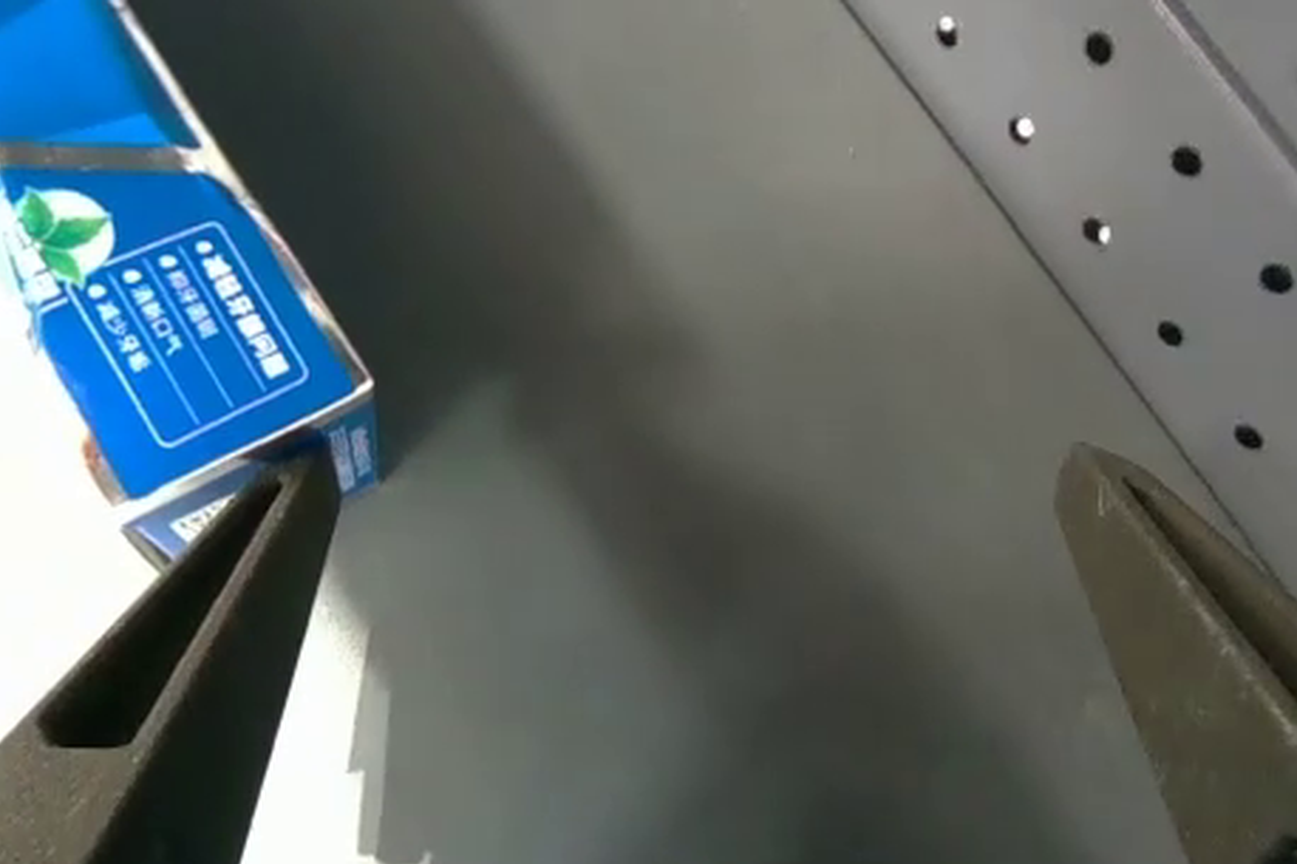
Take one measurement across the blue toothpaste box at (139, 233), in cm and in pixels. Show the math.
Actual size ≈ 3.2 cm
Endpoints: (24, 298), (236, 179)
Size in the image = √((236 - 24)² + (298 - 179)²) = 243 px
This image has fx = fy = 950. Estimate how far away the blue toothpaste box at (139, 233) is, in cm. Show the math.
Depth = focal length × actual size / size in the image = 950 × 3.2 / 243 = 12.5 cm
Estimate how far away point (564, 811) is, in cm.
16.1
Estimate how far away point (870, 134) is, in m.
0.204
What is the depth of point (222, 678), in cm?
9.3
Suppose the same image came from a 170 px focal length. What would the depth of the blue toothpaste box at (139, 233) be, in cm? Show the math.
Depth = focal length × actual size / size in the image = 170 × 3.2 / 243 = 2.2 cm
